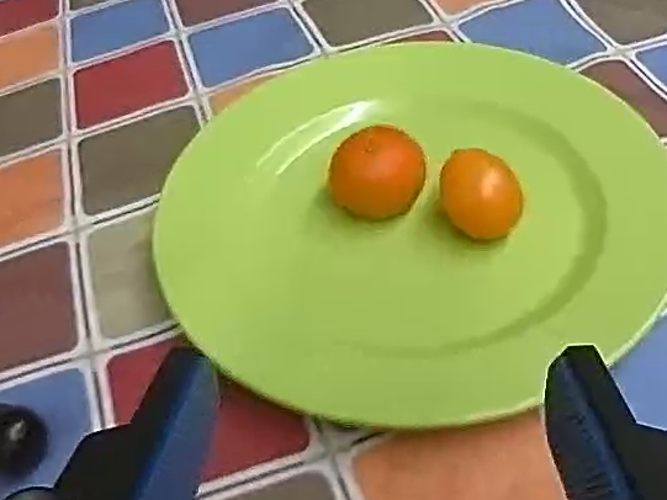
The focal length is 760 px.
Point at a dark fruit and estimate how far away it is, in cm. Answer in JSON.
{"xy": [10, 435], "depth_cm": 23.0}
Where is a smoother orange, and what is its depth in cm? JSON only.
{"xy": [476, 184], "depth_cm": 29.8}
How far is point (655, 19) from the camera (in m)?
0.436
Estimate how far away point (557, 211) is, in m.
0.314
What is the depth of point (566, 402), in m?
0.106
